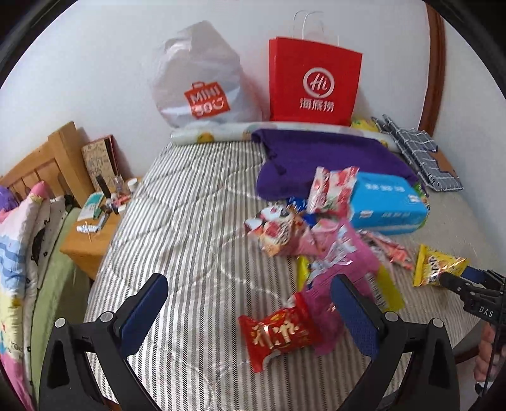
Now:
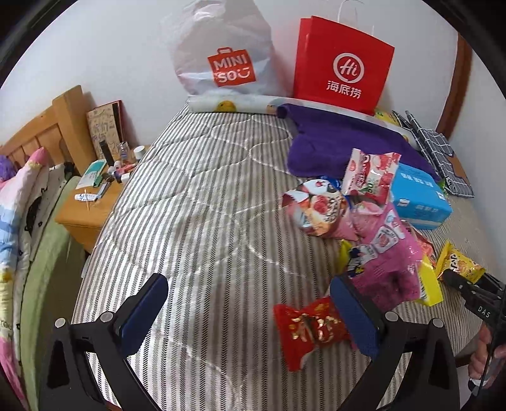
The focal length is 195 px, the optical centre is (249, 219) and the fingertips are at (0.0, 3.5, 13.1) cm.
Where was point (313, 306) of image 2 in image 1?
[271, 316]
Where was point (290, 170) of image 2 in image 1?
[260, 196]
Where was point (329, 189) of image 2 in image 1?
[281, 214]
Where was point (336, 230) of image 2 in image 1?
[298, 248]
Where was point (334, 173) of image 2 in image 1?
[302, 193]
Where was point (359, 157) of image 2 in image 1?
[322, 176]
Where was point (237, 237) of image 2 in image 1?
[211, 261]
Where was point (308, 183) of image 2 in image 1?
[265, 210]
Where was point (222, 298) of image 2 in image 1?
[198, 312]
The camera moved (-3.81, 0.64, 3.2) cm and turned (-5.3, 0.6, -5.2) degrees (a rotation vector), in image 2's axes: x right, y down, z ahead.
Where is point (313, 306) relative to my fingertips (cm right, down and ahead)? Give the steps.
In image 1: (271, 316)
Lens distortion: too large to triangulate
Depth: about 13.0 cm
Right of the camera: about 4.8 cm
Down from the camera: about 6.5 cm
From the fingertips = (right, down, depth) - fingertips = (4.8, 6.5, 13.0) - (0.0, 3.5, 13.1) = (4.8, 3.0, -0.1) cm
If I closed now, would that point be between the fingertips? no
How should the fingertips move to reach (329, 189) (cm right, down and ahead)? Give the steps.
In image 1: (281, 214)
Lens distortion: too large to triangulate
Depth: about 15.8 cm
Right of the camera: about 6.9 cm
Down from the camera: about -2.6 cm
From the fingertips = (right, down, depth) - fingertips = (6.9, -2.6, 15.8) - (0.0, 3.5, 13.1) = (6.9, -6.1, 2.7) cm
If I closed now, would that point be between the fingertips? no
